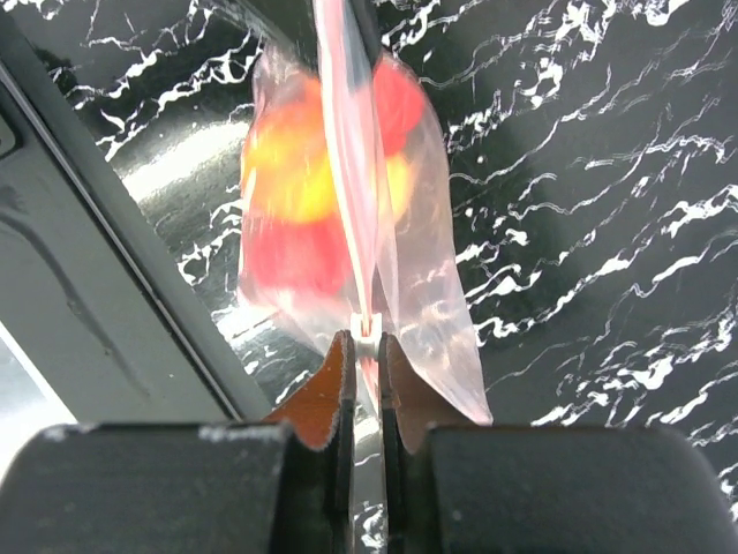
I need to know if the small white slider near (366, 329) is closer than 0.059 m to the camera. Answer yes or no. no
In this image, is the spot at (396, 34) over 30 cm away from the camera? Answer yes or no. yes
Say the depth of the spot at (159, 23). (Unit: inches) roughly 14.9 in
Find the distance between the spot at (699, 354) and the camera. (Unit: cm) roughly 46.2 cm
